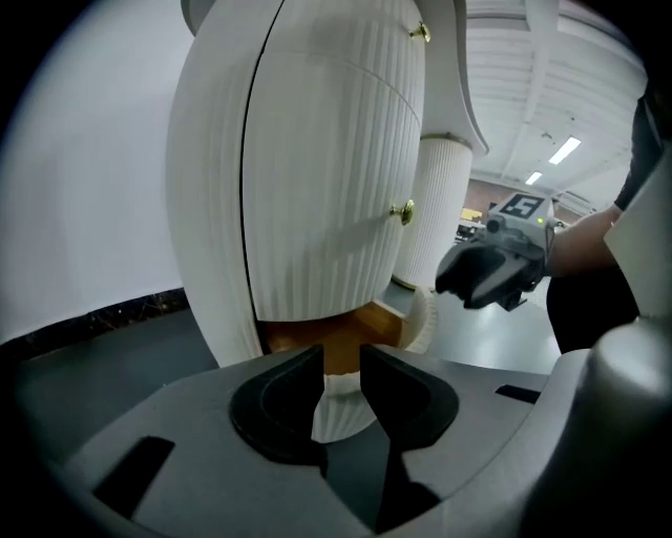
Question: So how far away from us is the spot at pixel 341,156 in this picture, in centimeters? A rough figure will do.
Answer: 10 centimeters

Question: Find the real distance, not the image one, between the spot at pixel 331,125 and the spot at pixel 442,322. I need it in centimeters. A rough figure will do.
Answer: 69 centimeters

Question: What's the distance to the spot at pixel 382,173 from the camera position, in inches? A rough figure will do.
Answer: 5 inches

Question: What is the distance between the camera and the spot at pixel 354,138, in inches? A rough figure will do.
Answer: 4 inches

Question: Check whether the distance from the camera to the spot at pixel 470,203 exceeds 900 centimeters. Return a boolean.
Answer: false

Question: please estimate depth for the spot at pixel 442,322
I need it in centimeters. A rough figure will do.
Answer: 54 centimeters

